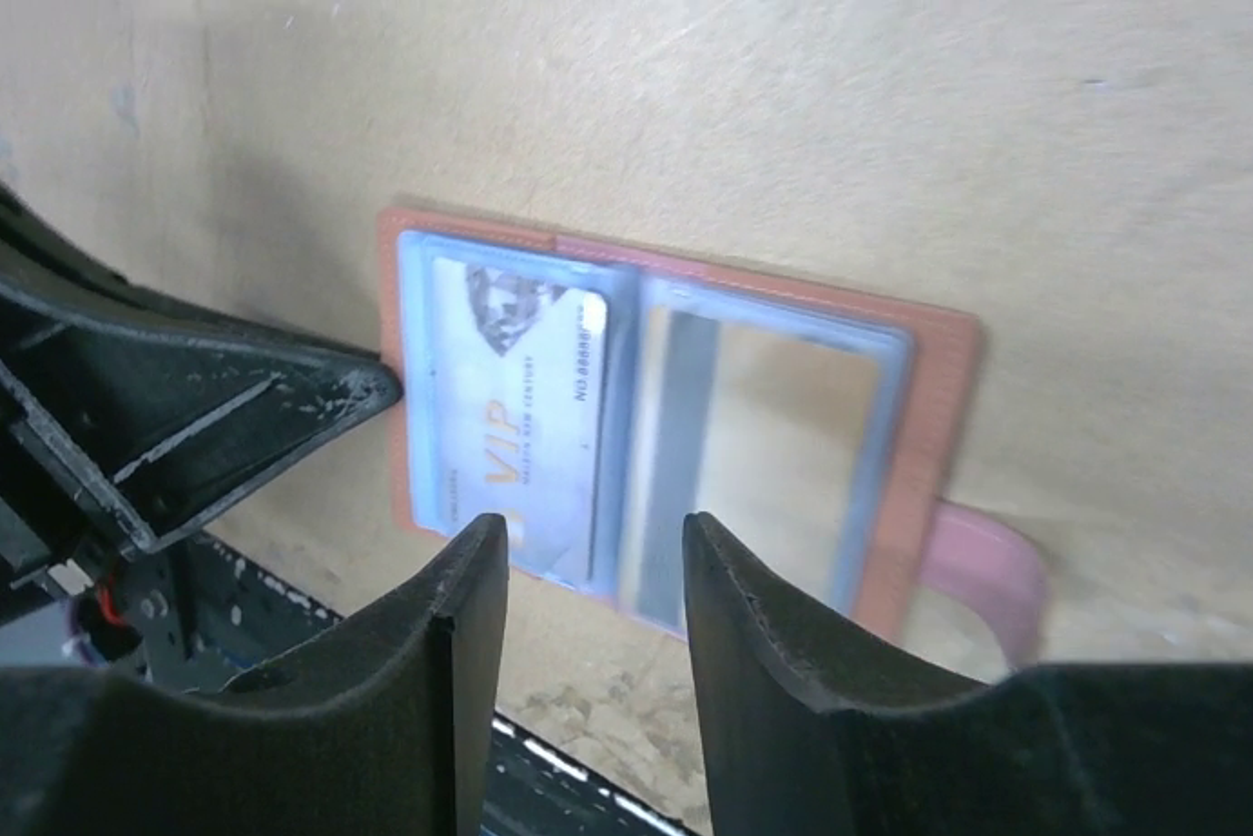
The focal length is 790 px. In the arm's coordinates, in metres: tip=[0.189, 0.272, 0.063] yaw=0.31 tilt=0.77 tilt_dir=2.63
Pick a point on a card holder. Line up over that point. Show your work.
Card holder: at (642, 385)
Where the gripper would land: (722, 441)
Offset right in the picture: about -0.022 m
Offset up in the picture: about 0.011 m
Picture right, in the arm's axes = (cos(yaw), sin(yaw)) = (cos(0.31), sin(0.31)) = (0.952, 0.305)
Picture up, in the arm's axes = (-sin(yaw), cos(yaw)) = (-0.305, 0.952)
Move = offset right * picture right + offset up * picture up = -0.022 * (0.952, 0.305) + 0.011 * (-0.305, 0.952) = (-0.024, 0.004) m
Target = tip + move = (0.189, 0.272) + (-0.024, 0.004) = (0.165, 0.276) m
Length of the move = sqrt((-0.024)^2 + 0.004^2) = 0.024 m
Lined up before moving (within 0.02 m)? 0.024 >= 0.02, so no
